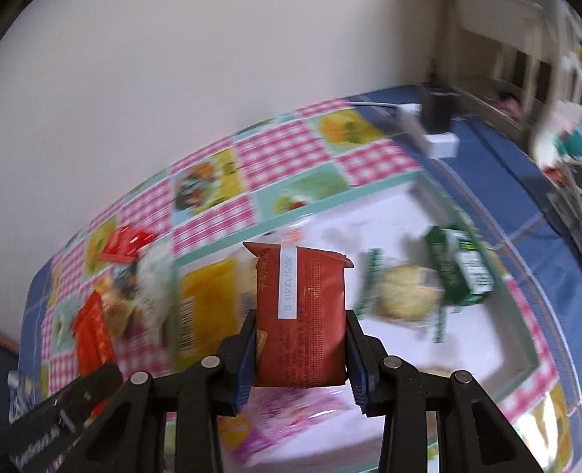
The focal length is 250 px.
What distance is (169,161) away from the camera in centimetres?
40.5

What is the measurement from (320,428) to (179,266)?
8.31 inches

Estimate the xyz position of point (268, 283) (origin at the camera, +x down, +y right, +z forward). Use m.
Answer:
(0.021, -0.010, 0.108)

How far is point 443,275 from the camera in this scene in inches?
6.53

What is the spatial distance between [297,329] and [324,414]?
0.087m

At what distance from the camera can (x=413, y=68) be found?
39.6 cm

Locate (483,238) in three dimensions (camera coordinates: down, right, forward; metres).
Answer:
(-0.002, 0.202, 0.199)

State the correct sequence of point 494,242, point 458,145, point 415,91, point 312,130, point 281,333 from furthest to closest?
point 415,91, point 312,130, point 458,145, point 494,242, point 281,333

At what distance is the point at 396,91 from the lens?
412 mm

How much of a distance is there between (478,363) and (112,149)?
0.589 m

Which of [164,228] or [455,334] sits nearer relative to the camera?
[455,334]

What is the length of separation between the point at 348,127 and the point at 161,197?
0.323 metres

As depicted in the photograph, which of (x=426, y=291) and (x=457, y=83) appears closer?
(x=426, y=291)

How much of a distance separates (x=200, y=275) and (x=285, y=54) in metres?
0.376

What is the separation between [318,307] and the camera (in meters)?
0.102

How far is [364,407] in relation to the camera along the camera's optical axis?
0.210ft

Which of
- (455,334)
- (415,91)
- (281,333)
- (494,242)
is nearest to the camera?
(281,333)

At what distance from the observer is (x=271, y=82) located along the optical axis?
364mm

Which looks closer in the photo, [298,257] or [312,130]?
[298,257]

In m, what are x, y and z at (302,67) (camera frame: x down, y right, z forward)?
(-0.300, 0.017, 0.358)

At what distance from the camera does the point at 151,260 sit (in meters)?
0.299

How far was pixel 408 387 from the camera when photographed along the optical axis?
0.058 m

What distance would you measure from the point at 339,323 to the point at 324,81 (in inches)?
17.31
